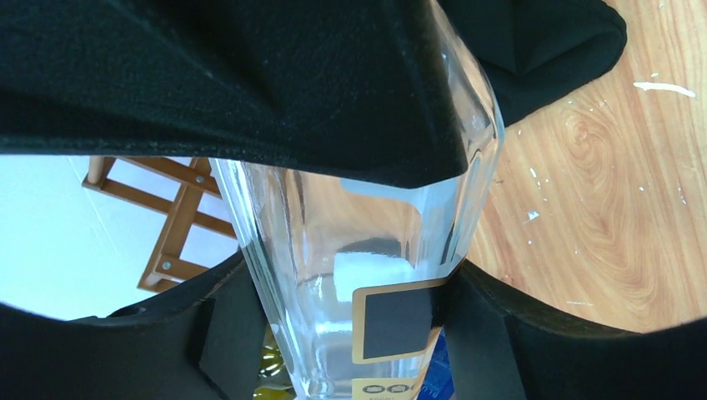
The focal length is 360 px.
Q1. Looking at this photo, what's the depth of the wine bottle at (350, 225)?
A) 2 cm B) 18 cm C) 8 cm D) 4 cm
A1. C

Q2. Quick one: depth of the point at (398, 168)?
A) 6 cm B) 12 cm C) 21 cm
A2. A

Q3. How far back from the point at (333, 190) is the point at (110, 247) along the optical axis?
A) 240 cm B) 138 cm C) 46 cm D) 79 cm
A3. C

